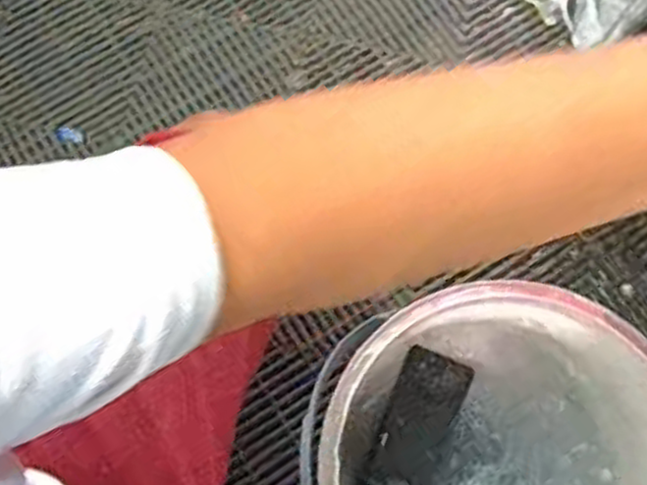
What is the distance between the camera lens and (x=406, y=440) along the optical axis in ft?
2.476

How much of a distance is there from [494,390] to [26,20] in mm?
762

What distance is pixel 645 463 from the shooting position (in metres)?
0.753

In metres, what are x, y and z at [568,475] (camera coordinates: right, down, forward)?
(0.231, 0.220, 0.762)

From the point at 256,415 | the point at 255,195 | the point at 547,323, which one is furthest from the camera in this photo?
the point at 256,415

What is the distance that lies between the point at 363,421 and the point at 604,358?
0.239 meters

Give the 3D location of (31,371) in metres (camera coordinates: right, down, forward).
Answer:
(-0.096, 0.042, 0.255)

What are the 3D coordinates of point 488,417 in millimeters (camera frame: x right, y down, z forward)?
(158, 168, 768)

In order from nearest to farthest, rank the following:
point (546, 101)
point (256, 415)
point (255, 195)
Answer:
point (546, 101), point (255, 195), point (256, 415)

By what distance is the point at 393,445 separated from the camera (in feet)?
2.467

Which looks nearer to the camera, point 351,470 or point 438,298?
point 438,298

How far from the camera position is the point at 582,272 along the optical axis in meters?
0.971

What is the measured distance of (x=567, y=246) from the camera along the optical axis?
95.7 centimetres

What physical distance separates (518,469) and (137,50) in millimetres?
697

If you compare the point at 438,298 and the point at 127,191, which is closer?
the point at 127,191

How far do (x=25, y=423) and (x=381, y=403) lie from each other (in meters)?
0.514

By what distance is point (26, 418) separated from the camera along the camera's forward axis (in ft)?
0.887

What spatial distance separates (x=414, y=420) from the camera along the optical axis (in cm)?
75.9

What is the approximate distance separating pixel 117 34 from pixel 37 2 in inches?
4.61

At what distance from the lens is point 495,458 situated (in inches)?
29.99

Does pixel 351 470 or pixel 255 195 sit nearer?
pixel 255 195

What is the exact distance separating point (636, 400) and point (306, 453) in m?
0.332

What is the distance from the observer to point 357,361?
2.101 ft
